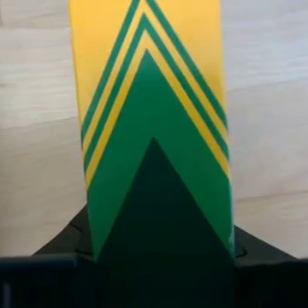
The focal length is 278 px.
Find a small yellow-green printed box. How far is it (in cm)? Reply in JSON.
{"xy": [149, 102], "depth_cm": 5.4}
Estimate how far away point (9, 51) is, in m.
0.133
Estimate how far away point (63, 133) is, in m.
0.132
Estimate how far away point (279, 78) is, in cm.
11.7
